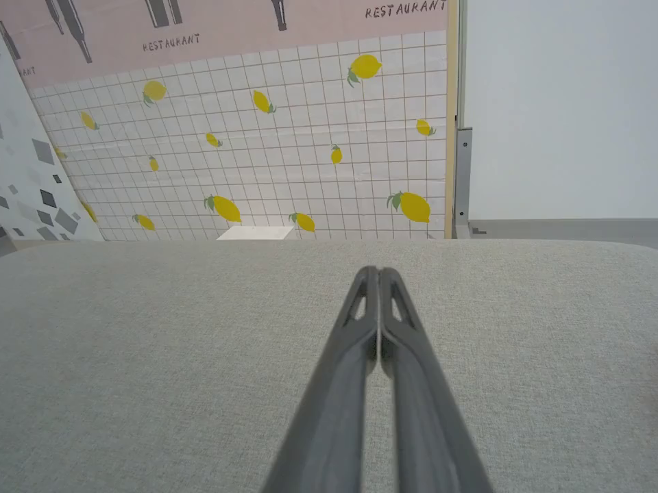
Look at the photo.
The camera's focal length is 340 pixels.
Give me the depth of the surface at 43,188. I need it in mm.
Roughly 1178 millimeters.
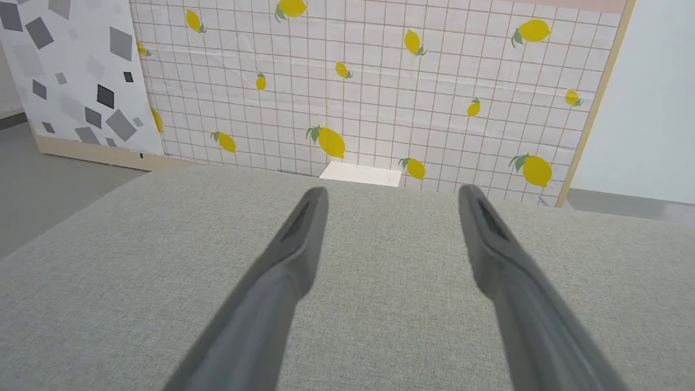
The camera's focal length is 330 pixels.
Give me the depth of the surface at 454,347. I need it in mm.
Roughly 232 millimeters.
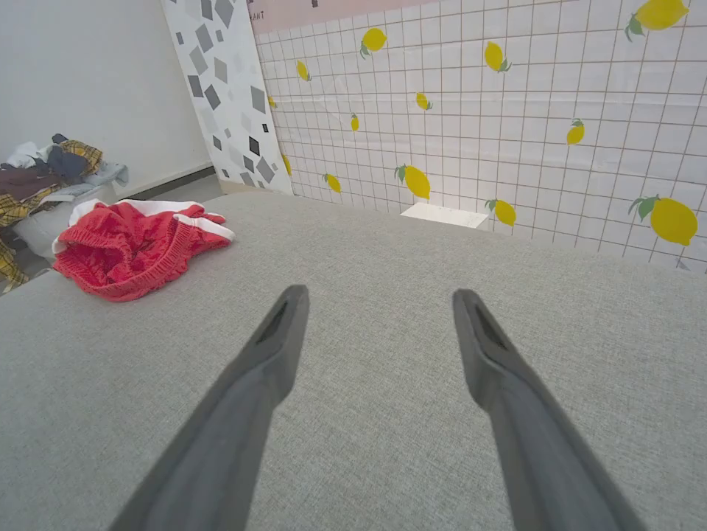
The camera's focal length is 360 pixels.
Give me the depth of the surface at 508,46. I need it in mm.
Roughly 654 millimeters.
